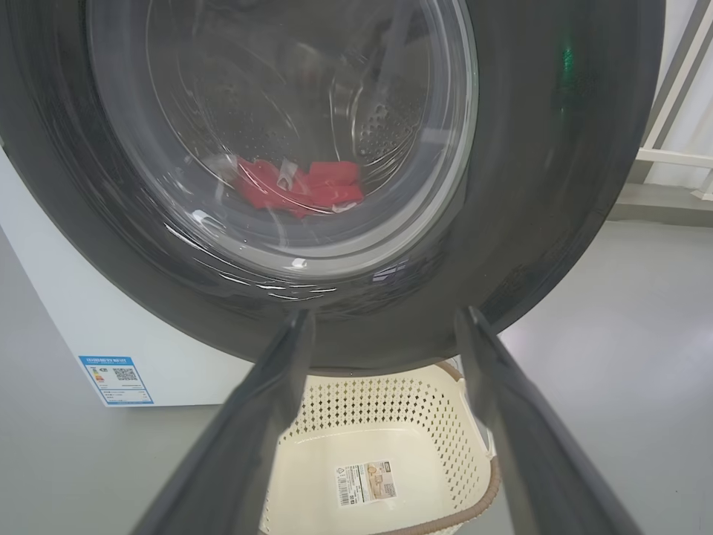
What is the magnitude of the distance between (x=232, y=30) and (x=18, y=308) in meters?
0.79

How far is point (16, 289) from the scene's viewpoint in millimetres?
826

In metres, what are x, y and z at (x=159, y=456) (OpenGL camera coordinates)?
(-0.288, -0.278, -0.531)

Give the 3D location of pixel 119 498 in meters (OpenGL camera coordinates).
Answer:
(-0.319, -0.311, -0.482)

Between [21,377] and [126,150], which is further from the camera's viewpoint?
[21,377]

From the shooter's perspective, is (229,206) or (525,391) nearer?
(525,391)

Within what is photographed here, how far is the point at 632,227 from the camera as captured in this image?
1256mm

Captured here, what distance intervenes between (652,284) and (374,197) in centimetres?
100.2

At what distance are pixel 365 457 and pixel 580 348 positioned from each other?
0.54 meters

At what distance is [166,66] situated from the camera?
1.191 ft

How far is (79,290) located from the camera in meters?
0.44

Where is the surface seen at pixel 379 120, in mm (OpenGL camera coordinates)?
(26, 162, -402)

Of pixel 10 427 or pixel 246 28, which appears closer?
pixel 246 28

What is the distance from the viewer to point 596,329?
2.630 feet

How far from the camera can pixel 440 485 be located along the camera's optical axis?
49.5cm

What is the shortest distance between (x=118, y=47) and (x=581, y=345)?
90.9 cm

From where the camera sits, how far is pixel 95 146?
33.9 cm

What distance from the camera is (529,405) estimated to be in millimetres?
66

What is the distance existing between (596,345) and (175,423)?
2.793ft

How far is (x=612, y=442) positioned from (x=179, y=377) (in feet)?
2.35

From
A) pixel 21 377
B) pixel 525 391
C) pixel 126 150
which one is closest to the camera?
pixel 525 391

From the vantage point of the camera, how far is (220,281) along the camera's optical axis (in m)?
0.40

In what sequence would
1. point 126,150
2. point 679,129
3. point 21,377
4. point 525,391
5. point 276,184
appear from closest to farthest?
point 525,391 < point 126,150 < point 276,184 < point 21,377 < point 679,129
